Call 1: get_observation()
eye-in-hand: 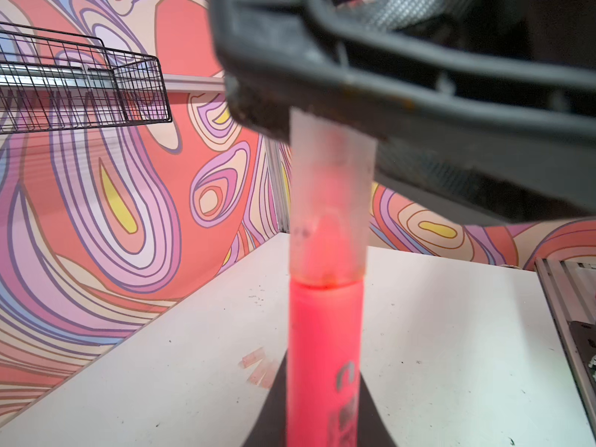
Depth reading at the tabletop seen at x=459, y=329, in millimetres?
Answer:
about 407 mm
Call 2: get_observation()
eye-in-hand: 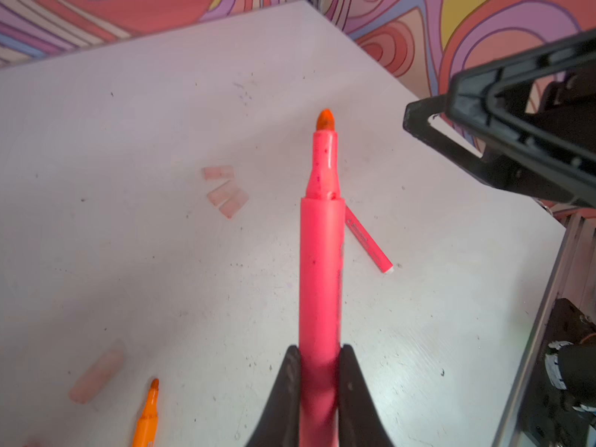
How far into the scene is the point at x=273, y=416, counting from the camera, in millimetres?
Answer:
about 62 mm
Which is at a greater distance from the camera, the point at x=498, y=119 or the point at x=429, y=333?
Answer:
the point at x=429, y=333
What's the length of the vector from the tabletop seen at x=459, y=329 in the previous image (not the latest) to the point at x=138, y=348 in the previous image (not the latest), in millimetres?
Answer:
about 585 mm
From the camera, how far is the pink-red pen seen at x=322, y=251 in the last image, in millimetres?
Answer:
about 77 mm
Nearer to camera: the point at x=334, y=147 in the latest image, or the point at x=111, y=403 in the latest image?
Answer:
the point at x=334, y=147 in the latest image
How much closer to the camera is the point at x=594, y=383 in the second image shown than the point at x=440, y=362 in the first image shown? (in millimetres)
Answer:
122 mm
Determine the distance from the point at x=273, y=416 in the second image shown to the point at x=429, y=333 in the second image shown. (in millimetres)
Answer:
about 297 mm
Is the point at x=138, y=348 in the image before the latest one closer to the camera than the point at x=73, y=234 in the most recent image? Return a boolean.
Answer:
false
